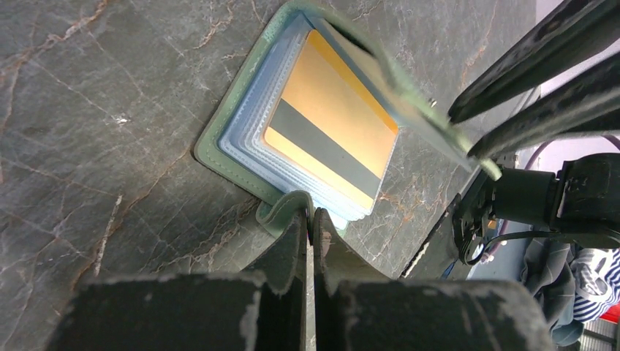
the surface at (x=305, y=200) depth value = 5.7 inches
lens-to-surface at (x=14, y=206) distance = 3.4 inches
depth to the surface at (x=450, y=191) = 12.3 inches
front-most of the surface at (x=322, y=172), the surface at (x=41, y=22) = the surface at (x=41, y=22)
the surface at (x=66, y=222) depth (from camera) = 3.7 inches
